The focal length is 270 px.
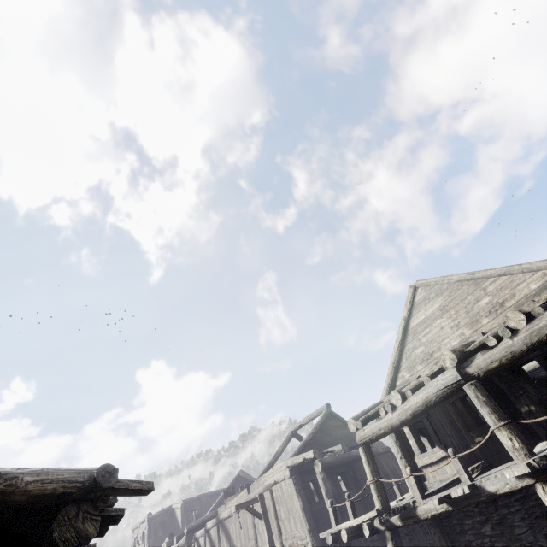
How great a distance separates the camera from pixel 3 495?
3562 mm

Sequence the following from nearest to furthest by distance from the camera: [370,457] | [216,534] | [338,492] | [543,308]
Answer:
[543,308]
[370,457]
[338,492]
[216,534]

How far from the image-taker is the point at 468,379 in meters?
7.27

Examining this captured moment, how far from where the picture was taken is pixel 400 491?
11.7 metres

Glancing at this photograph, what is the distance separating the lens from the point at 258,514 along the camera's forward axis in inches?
492

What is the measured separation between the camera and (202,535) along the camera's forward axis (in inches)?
802

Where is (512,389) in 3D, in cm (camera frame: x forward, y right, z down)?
(776, 678, 329)

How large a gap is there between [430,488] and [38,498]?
1101 cm

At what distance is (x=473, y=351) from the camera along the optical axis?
8406mm

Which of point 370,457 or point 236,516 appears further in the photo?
point 236,516

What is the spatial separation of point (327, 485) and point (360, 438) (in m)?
5.32

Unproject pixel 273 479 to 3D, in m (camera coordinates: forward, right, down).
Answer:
(15.72, -0.02, 11.86)

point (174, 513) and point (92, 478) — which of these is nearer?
point (92, 478)

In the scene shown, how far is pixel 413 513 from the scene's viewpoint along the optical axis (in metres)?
7.44

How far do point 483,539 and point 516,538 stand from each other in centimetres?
94

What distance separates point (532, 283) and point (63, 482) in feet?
39.4

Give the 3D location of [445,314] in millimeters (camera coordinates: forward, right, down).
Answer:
(10281, 6474, 1526)

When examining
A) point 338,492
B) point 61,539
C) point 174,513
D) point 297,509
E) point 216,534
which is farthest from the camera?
point 174,513

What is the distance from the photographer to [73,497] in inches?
154

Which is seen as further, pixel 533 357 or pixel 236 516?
pixel 236 516

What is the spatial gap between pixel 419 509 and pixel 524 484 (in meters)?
2.84

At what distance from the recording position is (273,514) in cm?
1495

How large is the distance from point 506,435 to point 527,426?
2.31 m
